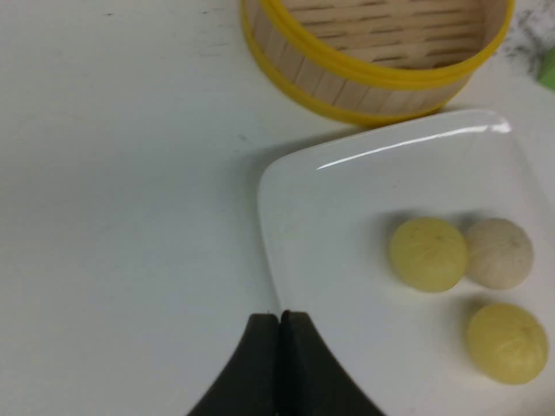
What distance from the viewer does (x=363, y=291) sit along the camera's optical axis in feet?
1.258

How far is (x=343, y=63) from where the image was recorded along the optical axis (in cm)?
38.6

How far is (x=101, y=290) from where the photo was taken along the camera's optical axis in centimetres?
34.8

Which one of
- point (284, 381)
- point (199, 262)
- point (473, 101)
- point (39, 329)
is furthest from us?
point (473, 101)

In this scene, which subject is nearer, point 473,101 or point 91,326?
point 91,326

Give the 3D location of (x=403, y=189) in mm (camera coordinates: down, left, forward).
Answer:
(-15, -101, 424)

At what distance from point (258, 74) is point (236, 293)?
19.0 centimetres

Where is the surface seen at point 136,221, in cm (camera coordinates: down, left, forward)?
(1.0, 10.2, 37.3)

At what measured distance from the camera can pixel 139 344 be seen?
33.9 centimetres

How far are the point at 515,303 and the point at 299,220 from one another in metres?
0.177

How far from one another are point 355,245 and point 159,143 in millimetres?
169

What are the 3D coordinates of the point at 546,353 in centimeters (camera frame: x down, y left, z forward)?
(9.7, -17.9, 35.6)

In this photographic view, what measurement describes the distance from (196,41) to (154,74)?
0.160ft

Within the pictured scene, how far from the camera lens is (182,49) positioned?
0.438 metres

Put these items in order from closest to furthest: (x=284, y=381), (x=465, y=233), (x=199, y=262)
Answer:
1. (x=284, y=381)
2. (x=199, y=262)
3. (x=465, y=233)

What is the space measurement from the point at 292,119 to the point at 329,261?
0.124 metres

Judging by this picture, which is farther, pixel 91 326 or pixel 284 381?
pixel 91 326

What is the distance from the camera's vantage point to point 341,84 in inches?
15.88

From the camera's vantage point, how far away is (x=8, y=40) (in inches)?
16.16

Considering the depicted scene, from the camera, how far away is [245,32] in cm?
45.0

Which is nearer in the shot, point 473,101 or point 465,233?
point 465,233

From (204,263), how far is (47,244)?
108 mm

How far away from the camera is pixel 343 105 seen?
16.72 inches
